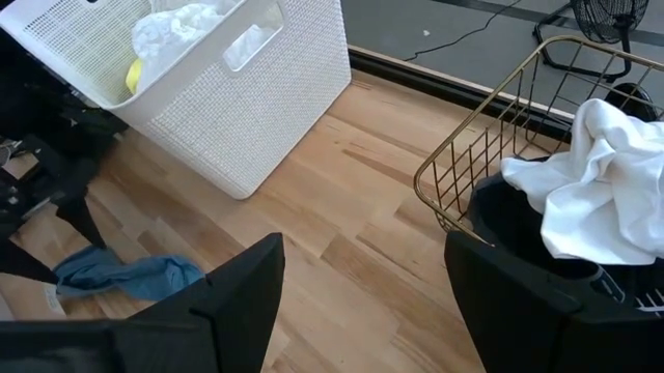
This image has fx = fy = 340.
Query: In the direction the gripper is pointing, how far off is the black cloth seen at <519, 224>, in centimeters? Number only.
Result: 18.6
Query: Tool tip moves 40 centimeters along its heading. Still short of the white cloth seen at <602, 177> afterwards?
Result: No.
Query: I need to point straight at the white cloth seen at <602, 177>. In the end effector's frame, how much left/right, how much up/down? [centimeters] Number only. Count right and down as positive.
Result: 19.0, 2.7
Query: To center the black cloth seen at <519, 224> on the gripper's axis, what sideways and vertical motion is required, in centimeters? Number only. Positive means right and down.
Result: 15.9, 8.8
